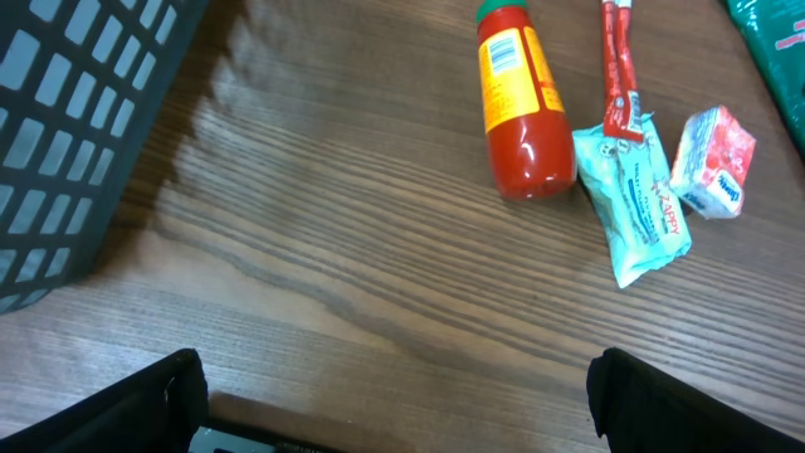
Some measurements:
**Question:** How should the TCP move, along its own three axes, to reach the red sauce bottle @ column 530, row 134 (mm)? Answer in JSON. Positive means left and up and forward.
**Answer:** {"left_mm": -89, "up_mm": 6, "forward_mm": 213}

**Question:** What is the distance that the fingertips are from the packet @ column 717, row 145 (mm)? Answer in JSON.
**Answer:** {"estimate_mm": 333}

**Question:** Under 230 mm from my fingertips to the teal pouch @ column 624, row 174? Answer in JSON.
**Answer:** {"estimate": false}

